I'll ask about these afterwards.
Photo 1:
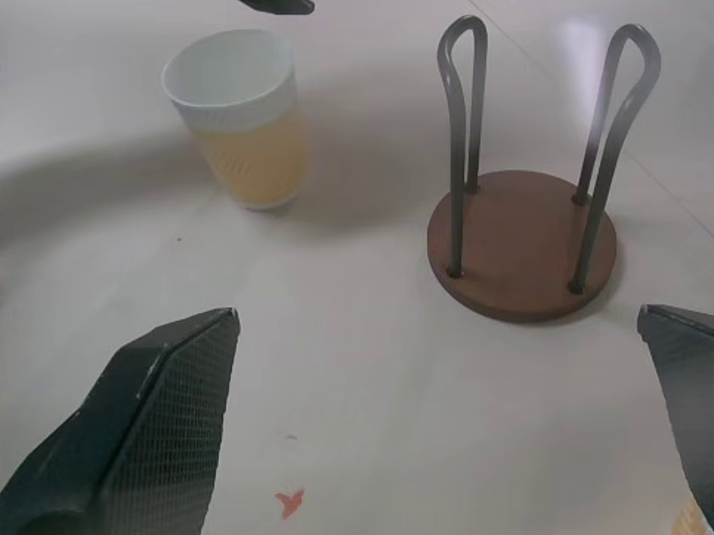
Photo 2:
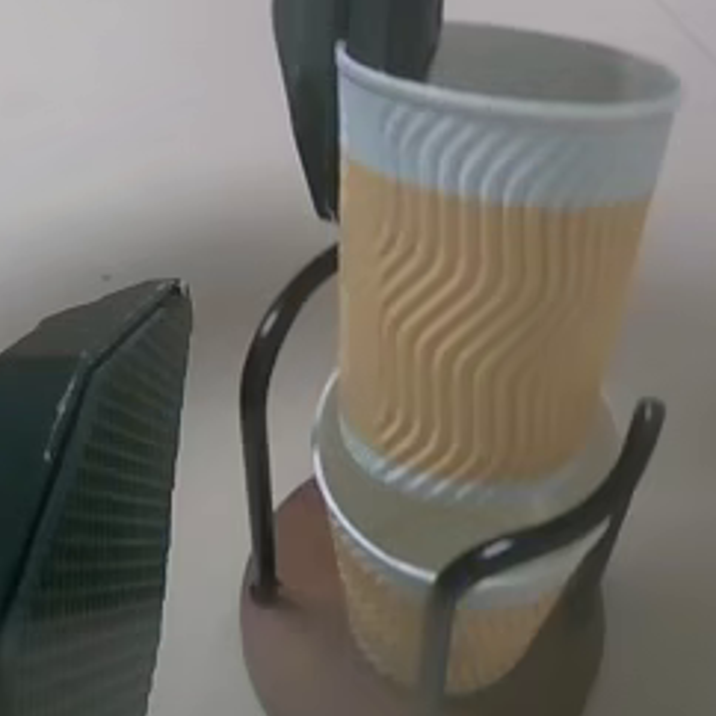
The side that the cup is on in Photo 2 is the right.
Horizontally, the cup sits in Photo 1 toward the left.
